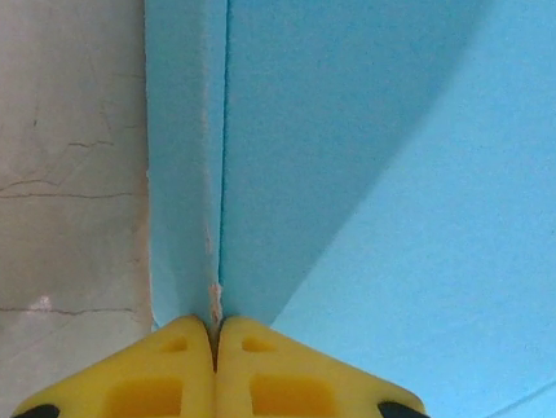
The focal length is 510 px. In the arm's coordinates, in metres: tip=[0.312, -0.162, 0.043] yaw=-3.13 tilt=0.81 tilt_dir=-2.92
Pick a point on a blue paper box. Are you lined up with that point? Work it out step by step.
Blue paper box: pixel (389, 102)
Spot straight below the gripper: (142, 303)
Error right in the picture ~ 0.035 m
Error up in the picture ~ 0.043 m
Picture right, in the arm's axes = (cos(yaw), sin(yaw)) = (cos(-3.13), sin(-3.13)) = (-1.000, -0.012)
Picture up, in the arm's axes = (-sin(yaw), cos(yaw)) = (0.012, -1.000)
Move = error right * picture right + error up * picture up = 0.035 * (-1.000, -0.012) + 0.043 * (0.012, -1.000) = (-0.034, -0.043) m
Goal = tip + move = (0.312, -0.162) + (-0.034, -0.043) = (0.278, -0.205) m
Length of the move = sqrt((-0.034)**2 + (-0.043)**2) = 0.055 m
Lined up (within 0.02 m)? 0.055 >= 0.02, so no
